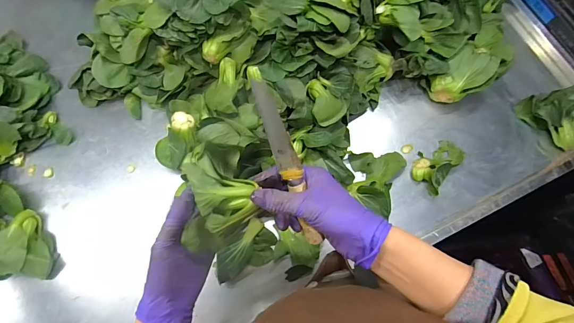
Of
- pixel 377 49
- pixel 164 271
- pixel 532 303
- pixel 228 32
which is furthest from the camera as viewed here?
pixel 377 49

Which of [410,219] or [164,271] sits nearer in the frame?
[164,271]

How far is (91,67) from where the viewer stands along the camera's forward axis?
0.60m

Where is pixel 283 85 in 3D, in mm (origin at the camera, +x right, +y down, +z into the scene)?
(-6, -127, 552)

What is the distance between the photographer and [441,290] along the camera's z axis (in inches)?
12.49

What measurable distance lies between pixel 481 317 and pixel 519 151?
46.4 cm

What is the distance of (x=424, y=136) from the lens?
2.115 ft

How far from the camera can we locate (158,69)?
62.5 centimetres

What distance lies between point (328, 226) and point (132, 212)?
0.41 m

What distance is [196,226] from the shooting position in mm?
363

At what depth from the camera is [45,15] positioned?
744 mm

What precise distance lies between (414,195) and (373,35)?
311mm

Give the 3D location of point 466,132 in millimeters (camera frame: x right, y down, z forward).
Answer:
(354, -57, 652)

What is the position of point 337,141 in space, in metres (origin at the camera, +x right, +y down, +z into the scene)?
(0.091, -0.036, 0.600)

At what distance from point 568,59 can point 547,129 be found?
17.6 cm

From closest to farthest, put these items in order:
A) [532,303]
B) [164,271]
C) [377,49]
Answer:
[532,303]
[164,271]
[377,49]

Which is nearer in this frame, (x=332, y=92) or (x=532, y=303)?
(x=532, y=303)

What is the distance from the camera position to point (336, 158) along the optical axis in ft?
1.91

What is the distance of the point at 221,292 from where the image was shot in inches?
21.64

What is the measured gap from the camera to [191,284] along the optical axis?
0.39m

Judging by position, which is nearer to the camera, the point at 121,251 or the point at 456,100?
the point at 121,251

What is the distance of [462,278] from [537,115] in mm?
475

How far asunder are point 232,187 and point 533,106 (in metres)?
0.61
